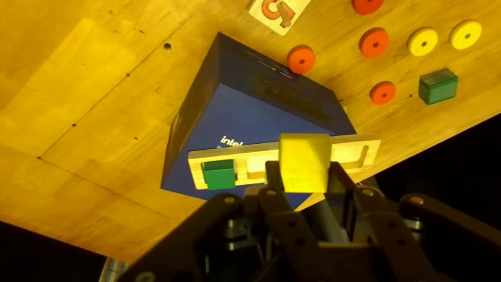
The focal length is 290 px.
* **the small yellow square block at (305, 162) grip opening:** 3 cm
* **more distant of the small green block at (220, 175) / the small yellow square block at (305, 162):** the small green block
